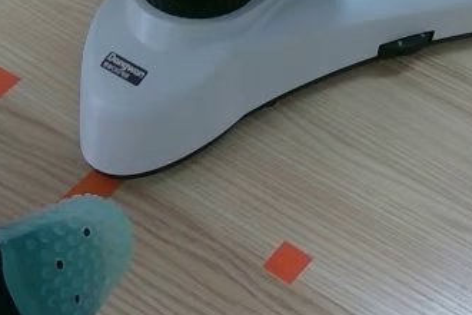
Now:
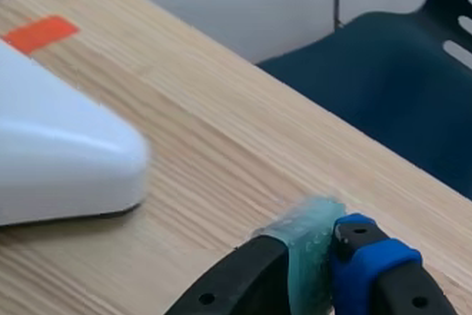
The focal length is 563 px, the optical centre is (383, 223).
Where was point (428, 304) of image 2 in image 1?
on the gripper
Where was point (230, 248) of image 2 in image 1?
out of view
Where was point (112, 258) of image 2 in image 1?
out of view
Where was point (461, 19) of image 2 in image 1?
out of view
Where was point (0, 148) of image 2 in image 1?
out of view
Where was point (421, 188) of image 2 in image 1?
out of view
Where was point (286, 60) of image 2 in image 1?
out of view
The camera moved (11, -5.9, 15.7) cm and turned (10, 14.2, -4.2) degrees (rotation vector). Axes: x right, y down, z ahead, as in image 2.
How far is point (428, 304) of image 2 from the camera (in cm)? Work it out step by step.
Same point in image 1: it moves with the camera, so can't triangulate
Estimated depth ≈ 9.0 cm
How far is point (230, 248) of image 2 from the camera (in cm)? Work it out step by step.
Same point in image 1: out of view, so can't triangulate
Estimated depth ≈ 29.5 cm
